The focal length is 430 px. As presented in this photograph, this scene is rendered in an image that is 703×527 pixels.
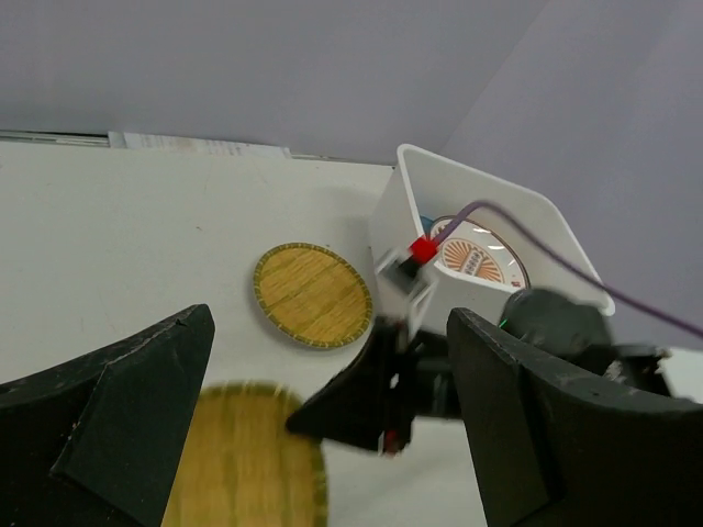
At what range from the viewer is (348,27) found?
0.713 m

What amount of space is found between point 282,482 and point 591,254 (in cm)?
72.7

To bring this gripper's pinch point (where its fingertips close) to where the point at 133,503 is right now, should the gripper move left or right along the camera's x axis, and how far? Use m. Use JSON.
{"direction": "left", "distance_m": 0.042}

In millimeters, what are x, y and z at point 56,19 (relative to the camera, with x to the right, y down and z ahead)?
(-358, -311, 533)

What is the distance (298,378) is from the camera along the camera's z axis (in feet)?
1.761

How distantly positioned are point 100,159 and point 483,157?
0.769 m

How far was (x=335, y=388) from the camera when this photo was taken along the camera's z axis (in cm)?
32.8

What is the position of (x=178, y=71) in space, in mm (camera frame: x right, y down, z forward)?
(-251, -299, 653)

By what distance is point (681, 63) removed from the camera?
67.5 cm

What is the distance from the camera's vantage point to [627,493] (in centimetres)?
5.9

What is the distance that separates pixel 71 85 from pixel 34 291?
12.53 inches

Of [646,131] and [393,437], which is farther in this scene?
[646,131]

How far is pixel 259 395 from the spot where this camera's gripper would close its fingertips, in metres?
0.247

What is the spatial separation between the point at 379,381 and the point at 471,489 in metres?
0.326

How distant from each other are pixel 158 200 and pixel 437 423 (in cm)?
50.3

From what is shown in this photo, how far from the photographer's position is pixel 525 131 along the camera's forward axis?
2.931ft

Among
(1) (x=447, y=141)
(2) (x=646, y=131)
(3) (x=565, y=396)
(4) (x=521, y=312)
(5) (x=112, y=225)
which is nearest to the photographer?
(3) (x=565, y=396)

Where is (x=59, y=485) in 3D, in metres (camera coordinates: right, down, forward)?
(-0.049, 0.038, 0.073)

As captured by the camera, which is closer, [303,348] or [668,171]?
[303,348]

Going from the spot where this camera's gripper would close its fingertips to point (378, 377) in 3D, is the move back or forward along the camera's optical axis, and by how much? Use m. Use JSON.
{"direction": "forward", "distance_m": 0.167}

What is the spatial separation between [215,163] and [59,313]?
0.357 metres

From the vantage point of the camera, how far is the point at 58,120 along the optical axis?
63.4cm

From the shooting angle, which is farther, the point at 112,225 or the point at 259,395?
the point at 112,225

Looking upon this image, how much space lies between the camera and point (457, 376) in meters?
0.138

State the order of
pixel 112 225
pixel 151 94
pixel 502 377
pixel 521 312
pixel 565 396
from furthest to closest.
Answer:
pixel 151 94, pixel 112 225, pixel 521 312, pixel 502 377, pixel 565 396

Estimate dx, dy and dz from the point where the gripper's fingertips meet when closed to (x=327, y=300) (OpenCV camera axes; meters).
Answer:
(-0.017, 0.030, 0.474)

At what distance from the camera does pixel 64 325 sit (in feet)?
1.501
